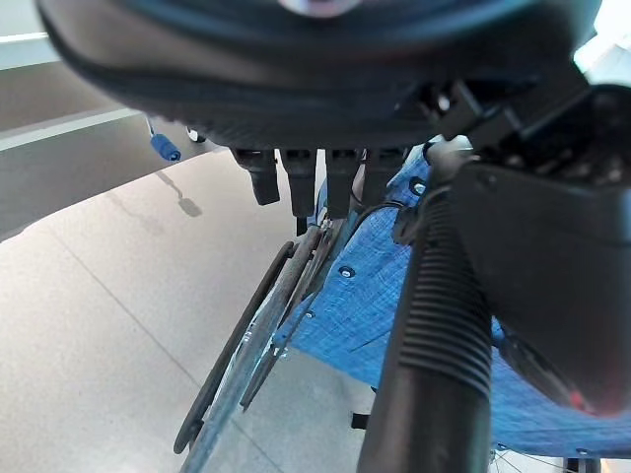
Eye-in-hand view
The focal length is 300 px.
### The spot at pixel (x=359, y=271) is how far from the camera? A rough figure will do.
32 centimetres

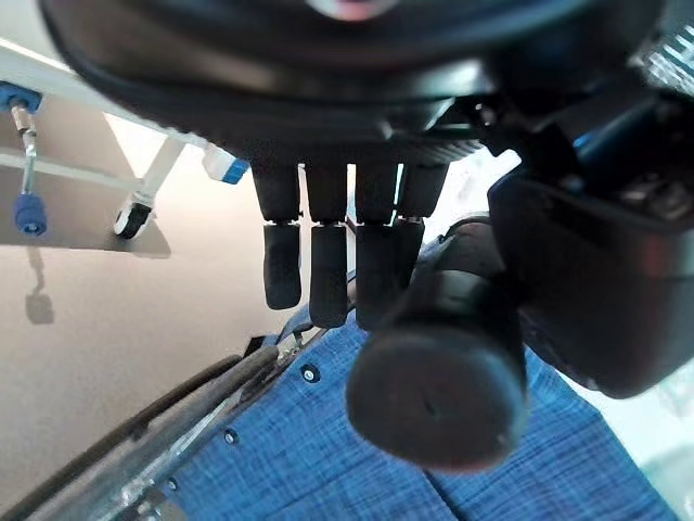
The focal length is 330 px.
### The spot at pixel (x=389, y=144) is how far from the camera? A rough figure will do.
7 centimetres

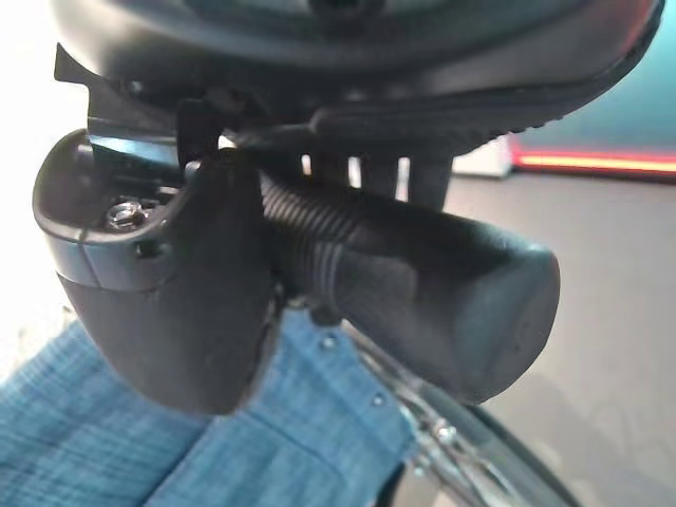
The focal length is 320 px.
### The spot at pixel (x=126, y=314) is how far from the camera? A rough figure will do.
6 centimetres

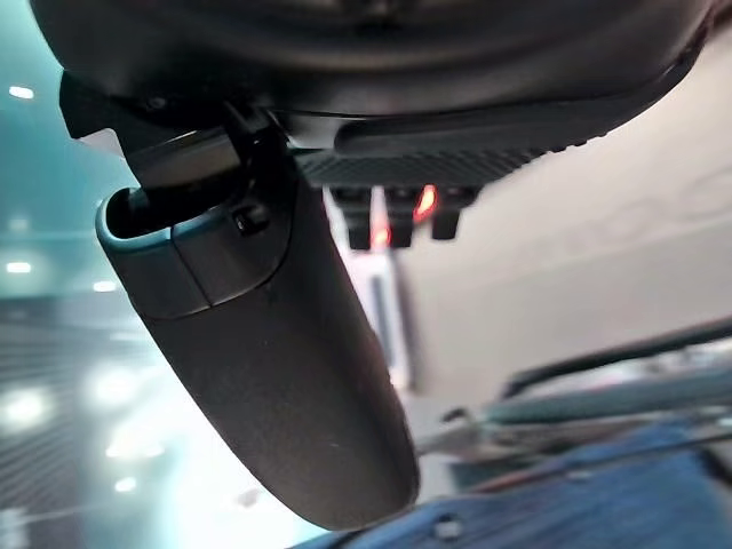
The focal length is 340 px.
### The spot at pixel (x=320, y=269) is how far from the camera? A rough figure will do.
6 centimetres

